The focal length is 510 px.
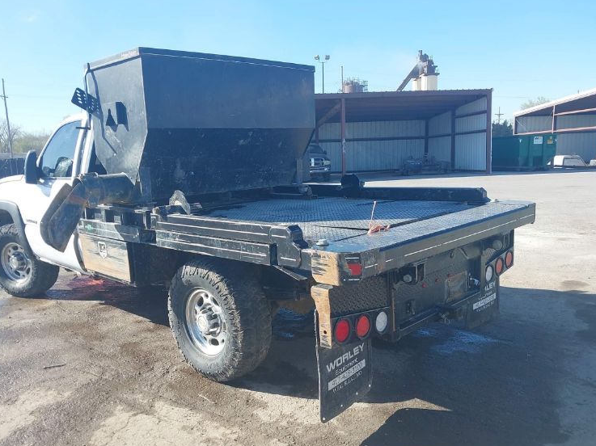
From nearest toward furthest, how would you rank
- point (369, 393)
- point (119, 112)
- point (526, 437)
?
point (526, 437) → point (369, 393) → point (119, 112)

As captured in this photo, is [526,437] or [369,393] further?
[369,393]

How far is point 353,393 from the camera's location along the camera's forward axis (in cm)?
332

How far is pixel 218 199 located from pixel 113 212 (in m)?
1.42

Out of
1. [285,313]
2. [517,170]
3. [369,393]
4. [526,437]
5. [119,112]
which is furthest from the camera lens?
[517,170]

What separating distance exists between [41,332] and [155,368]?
71.2 inches

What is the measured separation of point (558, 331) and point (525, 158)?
1232 inches

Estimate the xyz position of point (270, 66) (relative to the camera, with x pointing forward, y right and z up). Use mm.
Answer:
(5705, -307, 1736)

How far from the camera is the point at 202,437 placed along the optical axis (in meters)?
3.32

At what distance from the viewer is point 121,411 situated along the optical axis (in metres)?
3.67

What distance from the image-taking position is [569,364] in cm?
435

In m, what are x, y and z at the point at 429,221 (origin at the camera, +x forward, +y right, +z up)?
(3.96, 1.01, 0.01)

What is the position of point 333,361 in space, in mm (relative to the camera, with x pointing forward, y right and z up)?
(3143, 219, -855)

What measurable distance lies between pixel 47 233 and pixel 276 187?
2898 millimetres

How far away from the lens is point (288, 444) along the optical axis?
3230 millimetres

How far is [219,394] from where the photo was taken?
3.92 metres

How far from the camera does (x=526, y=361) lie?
442cm

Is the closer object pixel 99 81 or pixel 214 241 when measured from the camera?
pixel 214 241

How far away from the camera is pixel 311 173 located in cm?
2697

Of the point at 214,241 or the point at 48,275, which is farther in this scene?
the point at 48,275

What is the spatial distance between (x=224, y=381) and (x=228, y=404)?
29 cm

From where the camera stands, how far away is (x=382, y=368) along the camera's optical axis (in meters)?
4.36

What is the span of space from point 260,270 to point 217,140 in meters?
1.95
